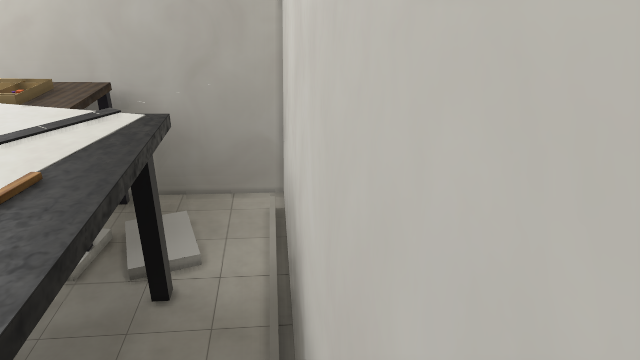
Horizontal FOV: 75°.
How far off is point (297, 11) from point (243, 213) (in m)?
1.517

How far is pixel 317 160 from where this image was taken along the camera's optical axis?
0.587 meters

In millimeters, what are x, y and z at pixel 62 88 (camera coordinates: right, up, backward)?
(-1225, 435, -1975)

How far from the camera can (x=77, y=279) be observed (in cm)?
176.5

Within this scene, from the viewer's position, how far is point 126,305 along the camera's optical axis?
1.634 meters

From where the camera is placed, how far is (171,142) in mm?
2346

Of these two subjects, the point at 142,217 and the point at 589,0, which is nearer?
the point at 589,0

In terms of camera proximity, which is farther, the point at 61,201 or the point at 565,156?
the point at 61,201

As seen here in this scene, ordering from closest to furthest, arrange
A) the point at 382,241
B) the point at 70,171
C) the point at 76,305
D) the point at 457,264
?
the point at 457,264 < the point at 382,241 < the point at 70,171 < the point at 76,305

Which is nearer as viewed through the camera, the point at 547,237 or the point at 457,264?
the point at 547,237

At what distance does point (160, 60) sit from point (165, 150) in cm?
50.0

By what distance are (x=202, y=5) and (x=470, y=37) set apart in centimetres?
219.4

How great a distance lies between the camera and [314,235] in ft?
2.141

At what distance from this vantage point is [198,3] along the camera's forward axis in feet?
6.753

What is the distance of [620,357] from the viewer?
7.6 centimetres

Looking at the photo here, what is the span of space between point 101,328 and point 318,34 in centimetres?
146.3

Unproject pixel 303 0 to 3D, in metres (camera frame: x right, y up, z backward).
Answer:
(-0.031, 0.336, -0.778)

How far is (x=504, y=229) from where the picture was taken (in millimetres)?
113

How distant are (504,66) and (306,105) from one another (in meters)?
0.657

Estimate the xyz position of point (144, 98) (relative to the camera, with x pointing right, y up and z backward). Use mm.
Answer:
(-941, 437, -2226)

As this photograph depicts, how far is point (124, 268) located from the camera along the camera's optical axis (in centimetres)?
184.2

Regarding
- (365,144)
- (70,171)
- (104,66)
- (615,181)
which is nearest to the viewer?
(615,181)

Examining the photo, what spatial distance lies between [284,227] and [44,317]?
108.9cm
